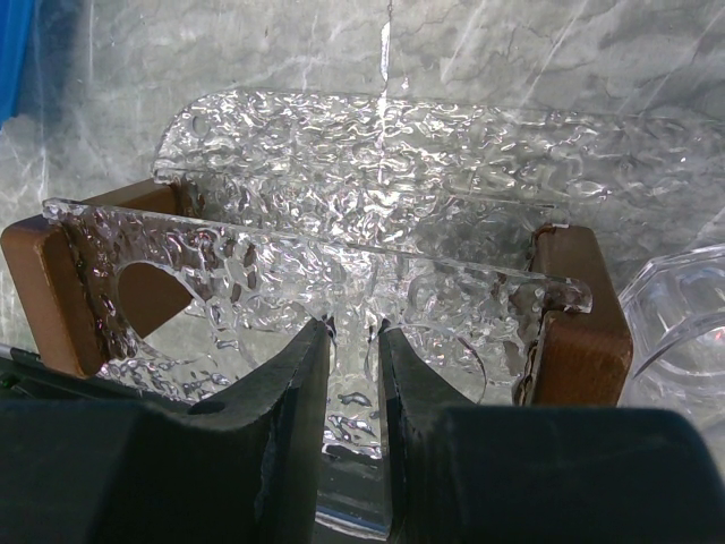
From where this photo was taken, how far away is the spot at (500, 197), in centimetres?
The depth is 17.2 cm.
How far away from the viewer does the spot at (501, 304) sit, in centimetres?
Around 12.1 cm.
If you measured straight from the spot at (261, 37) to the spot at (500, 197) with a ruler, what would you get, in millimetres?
approx 113 mm
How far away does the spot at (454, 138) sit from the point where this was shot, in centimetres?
The spot at (454, 138) sits about 16.8 cm away.
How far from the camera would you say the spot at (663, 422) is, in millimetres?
It's about 35 mm away.
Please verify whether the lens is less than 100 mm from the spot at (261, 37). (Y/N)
N
